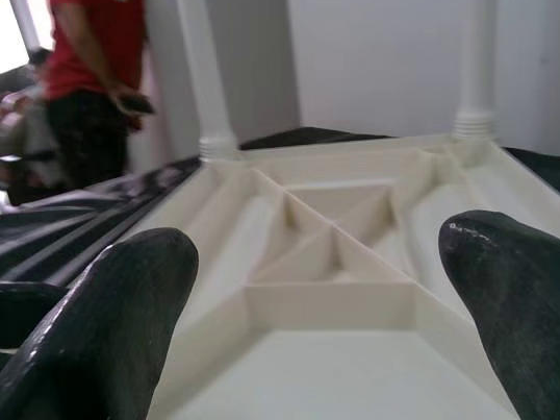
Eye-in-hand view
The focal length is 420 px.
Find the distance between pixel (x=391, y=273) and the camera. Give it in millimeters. 239 mm
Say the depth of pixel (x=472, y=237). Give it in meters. 0.088 m
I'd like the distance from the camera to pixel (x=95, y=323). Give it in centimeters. 6.2 cm
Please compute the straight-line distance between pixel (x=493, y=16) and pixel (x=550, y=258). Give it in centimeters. 48.2 cm
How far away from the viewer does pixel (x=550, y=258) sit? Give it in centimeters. 7.0 cm
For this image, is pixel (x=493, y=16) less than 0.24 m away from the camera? No
